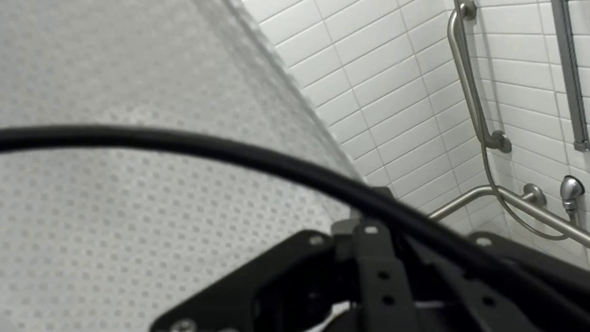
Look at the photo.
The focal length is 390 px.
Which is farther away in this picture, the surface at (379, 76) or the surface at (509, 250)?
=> the surface at (379, 76)
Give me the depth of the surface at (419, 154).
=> 137 centimetres
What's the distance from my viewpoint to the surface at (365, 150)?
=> 132 centimetres
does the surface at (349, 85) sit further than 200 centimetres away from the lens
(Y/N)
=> N
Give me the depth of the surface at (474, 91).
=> 116 centimetres
